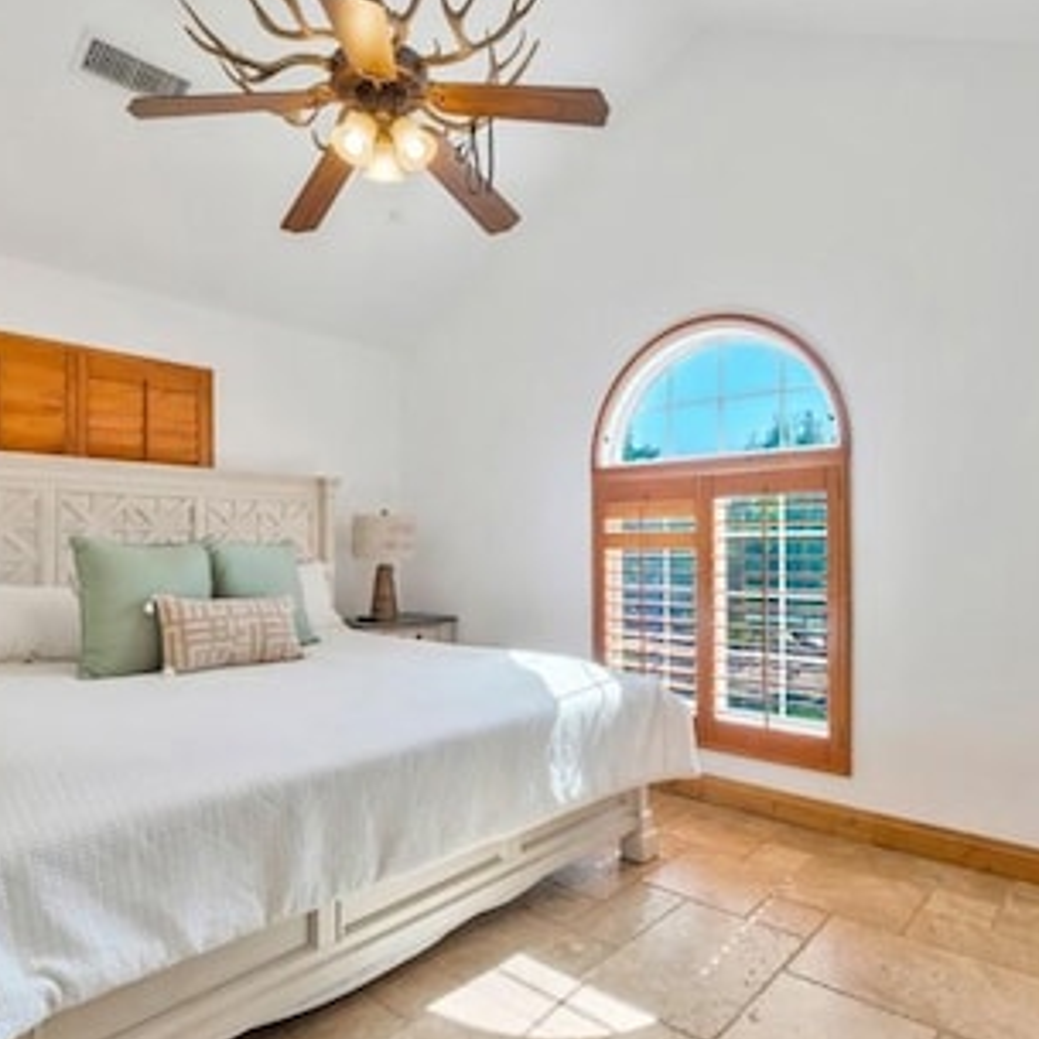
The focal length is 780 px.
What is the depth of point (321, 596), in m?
3.79
